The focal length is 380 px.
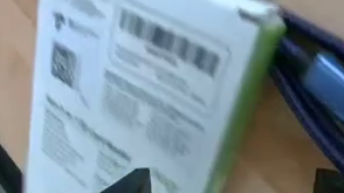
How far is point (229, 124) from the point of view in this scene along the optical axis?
0.314 ft

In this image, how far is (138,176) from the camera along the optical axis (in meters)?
0.099

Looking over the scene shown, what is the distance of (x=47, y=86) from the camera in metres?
0.142

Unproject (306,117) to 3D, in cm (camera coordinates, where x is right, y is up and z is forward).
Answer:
(3.7, -0.6, 10.3)

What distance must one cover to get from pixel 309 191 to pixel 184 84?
2.01 inches

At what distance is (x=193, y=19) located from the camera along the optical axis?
96 mm

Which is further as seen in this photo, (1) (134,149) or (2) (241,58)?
(1) (134,149)

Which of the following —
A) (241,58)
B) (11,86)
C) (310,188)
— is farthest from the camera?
(11,86)

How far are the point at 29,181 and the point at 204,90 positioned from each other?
4.13 inches

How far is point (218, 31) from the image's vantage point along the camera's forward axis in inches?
3.64

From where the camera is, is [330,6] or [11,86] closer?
[330,6]

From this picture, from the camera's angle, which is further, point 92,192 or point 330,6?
point 92,192

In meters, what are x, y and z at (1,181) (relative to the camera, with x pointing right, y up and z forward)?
(-0.089, -0.045, 0.204)

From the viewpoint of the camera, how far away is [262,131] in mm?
119

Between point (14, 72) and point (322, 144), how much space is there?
148 millimetres

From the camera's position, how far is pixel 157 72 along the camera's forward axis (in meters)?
0.107

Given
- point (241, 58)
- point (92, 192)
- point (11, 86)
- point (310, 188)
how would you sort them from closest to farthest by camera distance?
point (241, 58) < point (310, 188) < point (92, 192) < point (11, 86)

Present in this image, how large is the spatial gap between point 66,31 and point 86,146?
39mm

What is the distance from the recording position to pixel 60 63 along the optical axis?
0.440 feet

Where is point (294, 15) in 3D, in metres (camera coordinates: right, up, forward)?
(0.033, 0.022, 0.103)

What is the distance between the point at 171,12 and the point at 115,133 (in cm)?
4.5

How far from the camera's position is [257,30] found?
0.086 meters

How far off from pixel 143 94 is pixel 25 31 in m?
0.096
